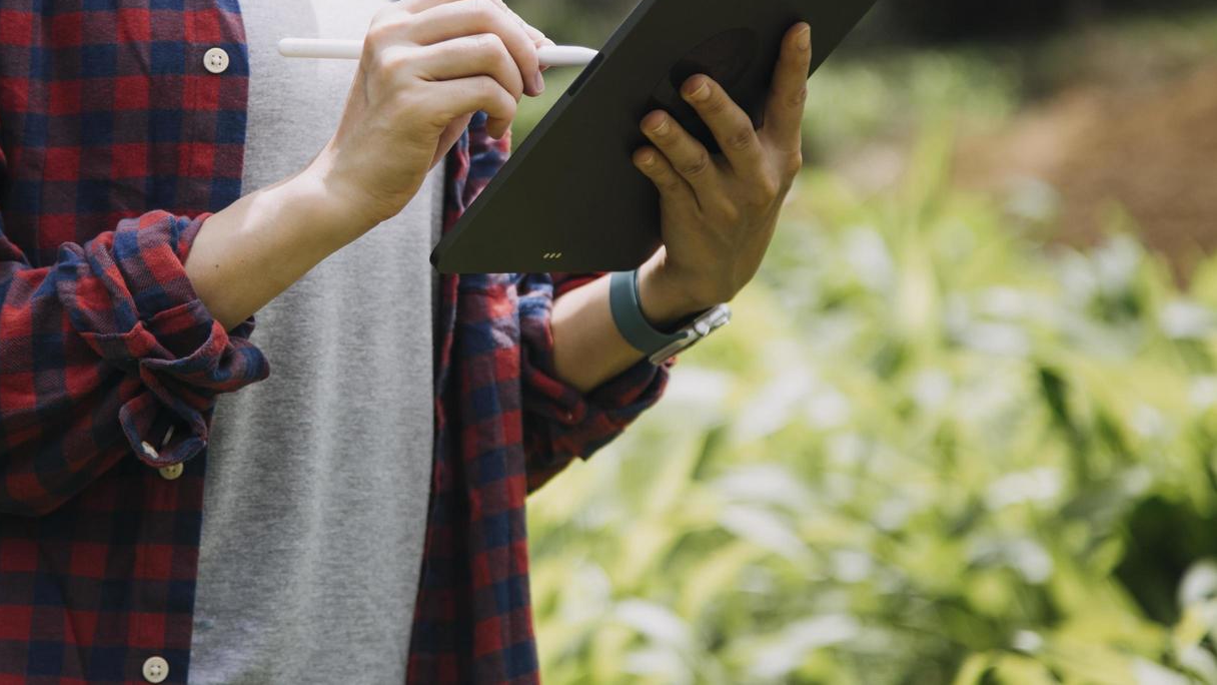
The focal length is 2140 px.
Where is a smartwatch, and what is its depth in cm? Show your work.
Location: (650, 330)
Opposite edges: (612, 305), (708, 335)
Size in pixels = √((708 - 612)² + (335 - 305)²) = 101 px
Real size ≈ 5.5 cm
Distance from the camera = focal length × real size / size in pixels = 2140 × 5.5 / 101 = 116.5 cm
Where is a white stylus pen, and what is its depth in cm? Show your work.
Location: (356, 47)
Opposite edges: (278, 47), (592, 57)
Size in pixels = √((592 - 278)² + (57 - 47)²) = 314 px
Real size ≈ 14.7 cm
Distance from the camera = focal length × real size / size in pixels = 2140 × 14.7 / 314 = 100.2 cm
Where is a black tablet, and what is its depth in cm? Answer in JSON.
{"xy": [681, 38], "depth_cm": 101.0}
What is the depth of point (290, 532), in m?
1.073
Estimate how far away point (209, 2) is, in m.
1.056
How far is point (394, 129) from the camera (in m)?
0.959
